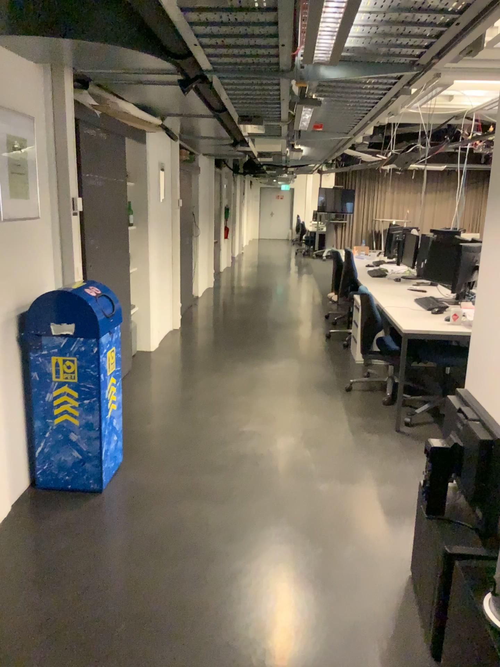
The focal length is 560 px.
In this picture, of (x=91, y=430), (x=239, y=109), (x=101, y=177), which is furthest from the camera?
(x=101, y=177)

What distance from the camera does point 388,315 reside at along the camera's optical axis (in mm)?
4141

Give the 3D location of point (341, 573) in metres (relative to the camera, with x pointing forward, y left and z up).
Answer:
(2.34, -0.39, -1.04)

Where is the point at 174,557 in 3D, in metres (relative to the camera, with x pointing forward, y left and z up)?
(2.42, 0.32, -1.01)

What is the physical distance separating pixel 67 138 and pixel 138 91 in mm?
799

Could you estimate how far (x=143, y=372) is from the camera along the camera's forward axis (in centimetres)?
495

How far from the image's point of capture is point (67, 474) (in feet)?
9.61

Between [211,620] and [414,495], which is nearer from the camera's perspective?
[211,620]

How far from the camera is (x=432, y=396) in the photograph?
4.22m

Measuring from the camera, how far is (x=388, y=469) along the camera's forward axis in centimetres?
328

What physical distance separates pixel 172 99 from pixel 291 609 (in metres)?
3.47

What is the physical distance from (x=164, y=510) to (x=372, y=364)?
8.89 ft

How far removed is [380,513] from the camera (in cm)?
280

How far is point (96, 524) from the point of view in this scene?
104 inches

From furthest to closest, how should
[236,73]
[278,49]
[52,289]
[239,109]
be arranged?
[239,109]
[52,289]
[236,73]
[278,49]

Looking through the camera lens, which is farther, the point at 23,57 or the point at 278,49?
the point at 23,57

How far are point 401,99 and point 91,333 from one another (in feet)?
7.23

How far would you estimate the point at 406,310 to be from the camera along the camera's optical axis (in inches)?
168

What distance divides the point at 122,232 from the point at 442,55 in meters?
2.80

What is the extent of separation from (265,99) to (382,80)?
739 mm

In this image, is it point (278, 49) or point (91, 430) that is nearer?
point (278, 49)

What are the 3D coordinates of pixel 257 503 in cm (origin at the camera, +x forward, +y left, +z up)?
(288, -5, -92)

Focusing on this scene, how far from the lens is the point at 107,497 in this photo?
2891mm
